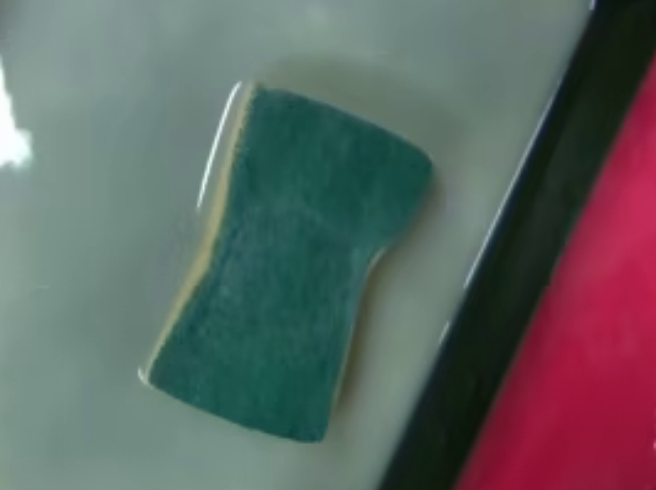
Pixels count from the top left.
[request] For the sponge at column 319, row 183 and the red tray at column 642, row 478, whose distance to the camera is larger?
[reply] The red tray, I'd say.
